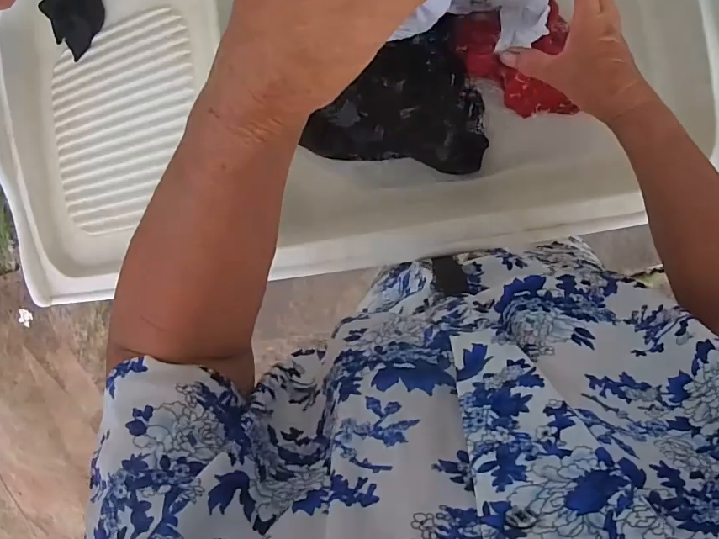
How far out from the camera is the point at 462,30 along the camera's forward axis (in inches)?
23.99

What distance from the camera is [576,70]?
35.7 centimetres

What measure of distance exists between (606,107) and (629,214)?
19.9 centimetres

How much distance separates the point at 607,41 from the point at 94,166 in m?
0.693

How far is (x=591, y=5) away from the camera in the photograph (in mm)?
344

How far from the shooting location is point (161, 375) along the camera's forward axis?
0.848ft

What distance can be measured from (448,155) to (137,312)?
19.34 inches

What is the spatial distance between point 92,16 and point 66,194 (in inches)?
10.76

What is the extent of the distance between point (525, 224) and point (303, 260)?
25.0 centimetres

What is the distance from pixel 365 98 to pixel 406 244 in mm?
182

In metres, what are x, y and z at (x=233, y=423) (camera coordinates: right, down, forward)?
(-0.068, 0.083, 0.265)

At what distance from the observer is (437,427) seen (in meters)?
0.241

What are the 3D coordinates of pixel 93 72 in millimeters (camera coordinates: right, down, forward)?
(-406, -277, 660)

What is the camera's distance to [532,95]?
613 mm

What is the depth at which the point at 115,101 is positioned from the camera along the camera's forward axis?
2.173 ft

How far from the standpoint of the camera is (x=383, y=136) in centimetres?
62.3

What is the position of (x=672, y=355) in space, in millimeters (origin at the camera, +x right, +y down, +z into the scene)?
(182, 56, 264)

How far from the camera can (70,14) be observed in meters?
0.631

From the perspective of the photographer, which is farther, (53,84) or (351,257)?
(53,84)
